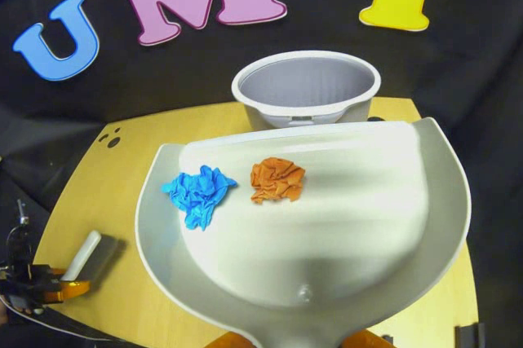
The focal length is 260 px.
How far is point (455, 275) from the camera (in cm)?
32.2
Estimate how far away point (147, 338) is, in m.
0.298
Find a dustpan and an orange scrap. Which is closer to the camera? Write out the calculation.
Dustpan: pixel (301, 270), depth ≈ 15.0 cm
Orange scrap: pixel (276, 176), depth ≈ 17.1 cm
Comparison: 15.0 < 17.1
Answer: dustpan
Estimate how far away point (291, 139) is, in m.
0.177
